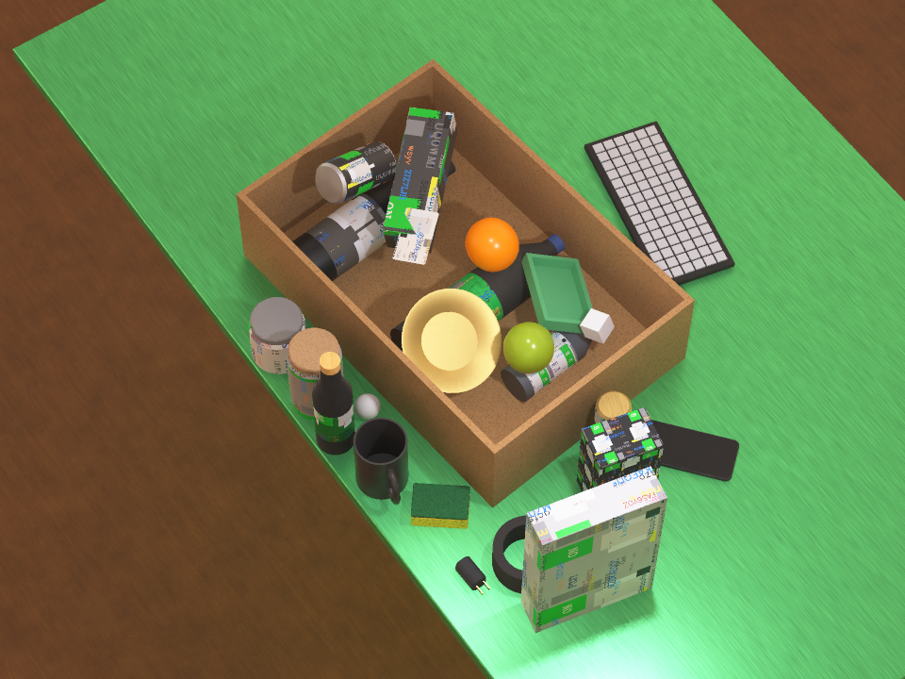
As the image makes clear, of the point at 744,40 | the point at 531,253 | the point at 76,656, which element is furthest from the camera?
the point at 76,656

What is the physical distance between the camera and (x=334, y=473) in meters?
3.692

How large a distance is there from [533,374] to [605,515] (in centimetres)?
43.2

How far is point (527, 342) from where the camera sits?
3.625 meters

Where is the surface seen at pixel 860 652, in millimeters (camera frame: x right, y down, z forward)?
(592, 454, 3529)

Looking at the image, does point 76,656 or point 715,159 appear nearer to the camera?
point 715,159

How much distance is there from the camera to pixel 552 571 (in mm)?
3382

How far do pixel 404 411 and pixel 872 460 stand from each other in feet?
2.345

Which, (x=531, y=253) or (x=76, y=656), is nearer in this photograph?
(x=531, y=253)

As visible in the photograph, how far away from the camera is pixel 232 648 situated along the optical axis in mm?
4507

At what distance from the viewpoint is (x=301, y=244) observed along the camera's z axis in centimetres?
378.7

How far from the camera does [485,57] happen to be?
4.089 m

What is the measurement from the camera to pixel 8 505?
15.291ft

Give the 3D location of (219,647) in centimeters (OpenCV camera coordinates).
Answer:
(-43.3, 57.1, 450.8)

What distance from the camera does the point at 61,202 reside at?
16.485 feet

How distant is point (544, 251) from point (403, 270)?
0.232 metres

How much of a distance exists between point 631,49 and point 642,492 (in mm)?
1035
